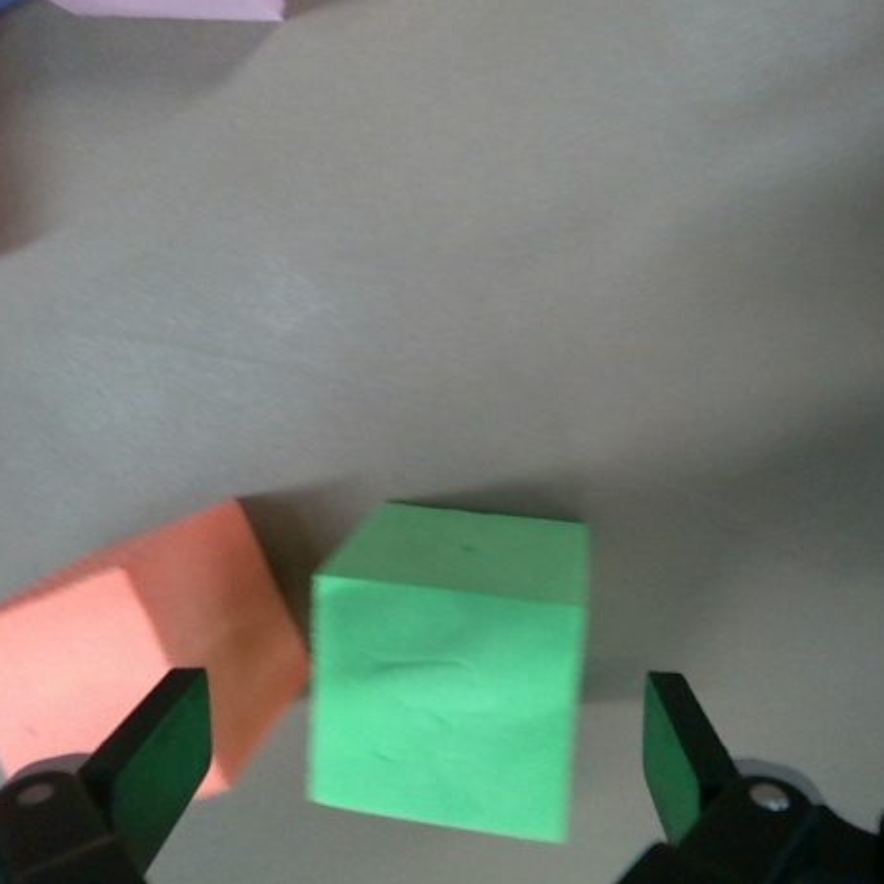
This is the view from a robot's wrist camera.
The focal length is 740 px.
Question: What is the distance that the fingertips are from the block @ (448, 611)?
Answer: 2.3 cm

